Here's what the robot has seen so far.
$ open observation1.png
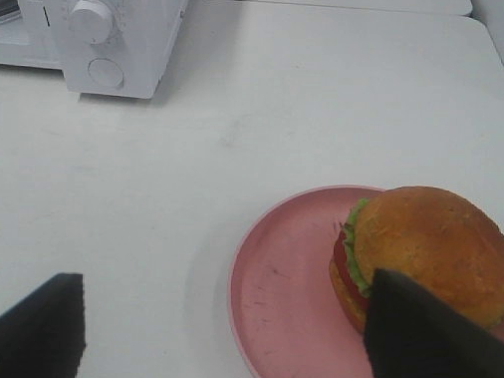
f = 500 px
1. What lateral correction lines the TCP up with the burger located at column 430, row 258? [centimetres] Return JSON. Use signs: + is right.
{"right_cm": 12.7}
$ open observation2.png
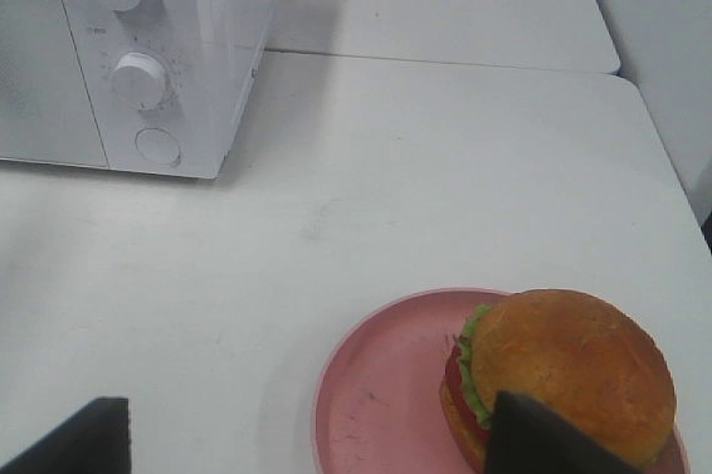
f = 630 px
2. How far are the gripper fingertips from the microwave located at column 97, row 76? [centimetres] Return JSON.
{"estimate_cm": 42.0}
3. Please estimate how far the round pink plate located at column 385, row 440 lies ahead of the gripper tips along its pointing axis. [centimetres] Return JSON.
{"estimate_cm": 22.1}
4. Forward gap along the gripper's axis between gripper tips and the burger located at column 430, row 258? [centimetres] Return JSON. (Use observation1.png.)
{"estimate_cm": 16.3}
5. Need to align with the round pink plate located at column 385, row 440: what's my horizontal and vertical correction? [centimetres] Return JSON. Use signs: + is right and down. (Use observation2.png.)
{"right_cm": 5.1, "down_cm": 15.8}
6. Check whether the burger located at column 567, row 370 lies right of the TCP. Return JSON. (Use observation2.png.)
{"estimate": true}
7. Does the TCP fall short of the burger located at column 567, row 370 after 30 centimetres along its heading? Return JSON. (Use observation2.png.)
{"estimate": false}
